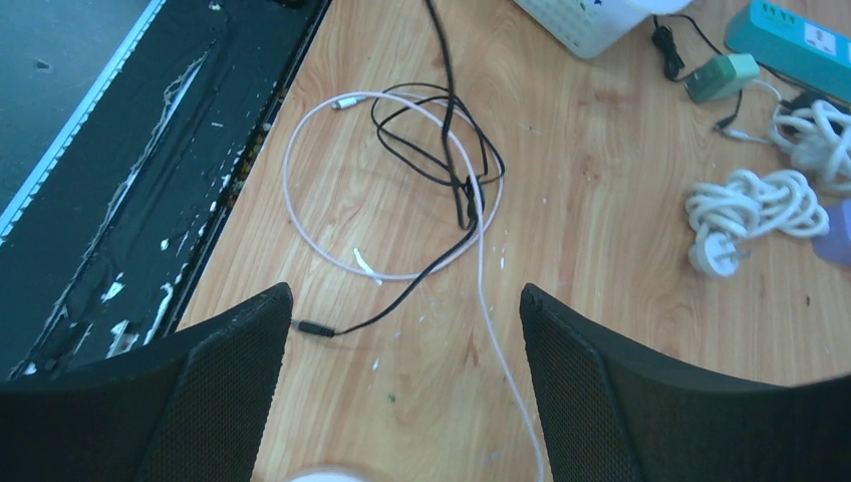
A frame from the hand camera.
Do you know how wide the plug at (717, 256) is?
Somewhere near 35 mm.
